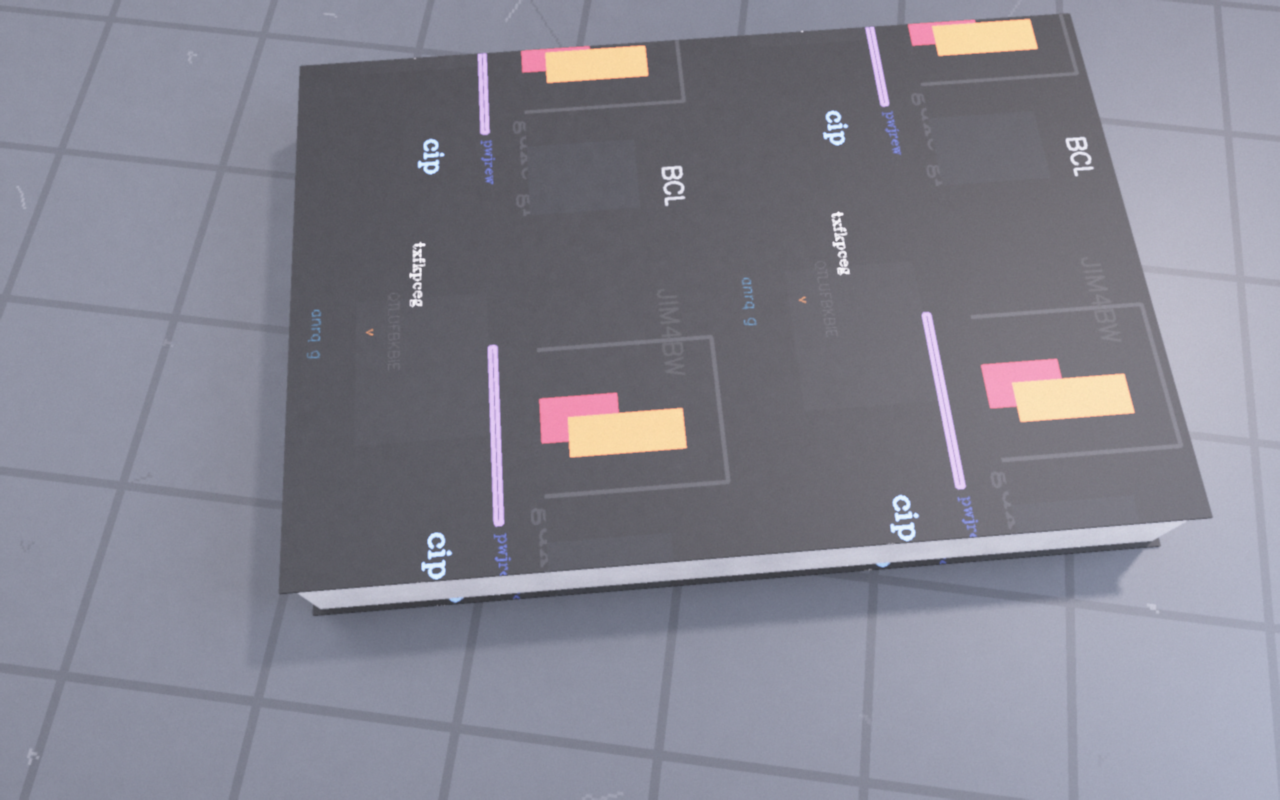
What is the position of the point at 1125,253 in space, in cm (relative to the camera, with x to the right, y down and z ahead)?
(12.7, -3.8, 28.5)

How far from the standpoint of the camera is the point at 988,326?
10.93 inches

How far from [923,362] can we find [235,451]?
0.184 meters

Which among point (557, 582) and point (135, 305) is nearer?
point (557, 582)

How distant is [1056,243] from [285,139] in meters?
0.226

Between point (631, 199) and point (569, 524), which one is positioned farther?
point (631, 199)

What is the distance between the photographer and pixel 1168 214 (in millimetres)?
323

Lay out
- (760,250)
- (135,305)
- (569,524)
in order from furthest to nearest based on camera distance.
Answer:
(135,305)
(760,250)
(569,524)

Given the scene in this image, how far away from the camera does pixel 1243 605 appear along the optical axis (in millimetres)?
280

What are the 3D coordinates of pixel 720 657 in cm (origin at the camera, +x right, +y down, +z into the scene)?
(2.0, 6.5, 27.6)

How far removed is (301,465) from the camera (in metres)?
0.264

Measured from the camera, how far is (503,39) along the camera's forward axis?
347 mm

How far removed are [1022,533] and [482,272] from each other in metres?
0.149

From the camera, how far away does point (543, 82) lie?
306mm

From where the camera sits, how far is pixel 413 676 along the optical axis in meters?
0.274

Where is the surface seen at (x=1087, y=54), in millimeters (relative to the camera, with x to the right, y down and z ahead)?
(141, -109, 344)

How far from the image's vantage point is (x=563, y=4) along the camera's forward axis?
0.352 m

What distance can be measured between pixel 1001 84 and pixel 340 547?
8.54 inches

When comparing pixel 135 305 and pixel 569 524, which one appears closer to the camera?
pixel 569 524

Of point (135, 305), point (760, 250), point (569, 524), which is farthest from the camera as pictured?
point (135, 305)

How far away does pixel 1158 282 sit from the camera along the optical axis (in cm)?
31.5

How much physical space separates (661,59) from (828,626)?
0.534ft

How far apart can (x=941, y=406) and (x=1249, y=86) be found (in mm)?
168
